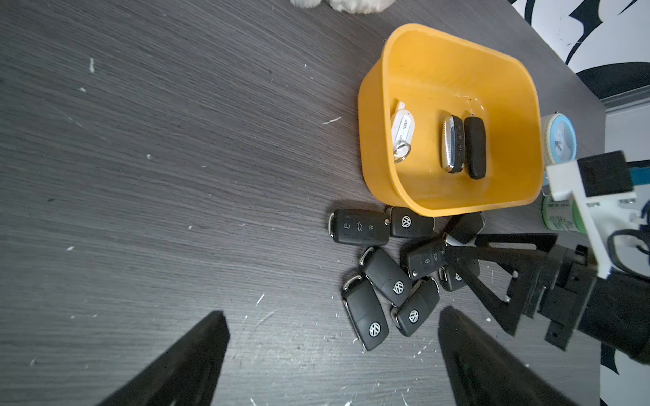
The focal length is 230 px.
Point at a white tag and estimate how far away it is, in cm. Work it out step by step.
Position in the image: (403, 128)
Endpoints: (397, 162), (406, 109)
Span in the image = sqrt((406 - 397)**2 + (162 - 109)**2) = 54 px
True span ~ 5.6 cm
Distance = focal length * true span / span in the image = 230 * 5.6 / 54 = 23.9 cm
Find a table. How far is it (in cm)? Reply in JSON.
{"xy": [175, 175], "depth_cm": 18.0}
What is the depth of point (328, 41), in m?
0.244
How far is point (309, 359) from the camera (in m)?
0.214
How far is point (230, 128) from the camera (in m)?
0.199
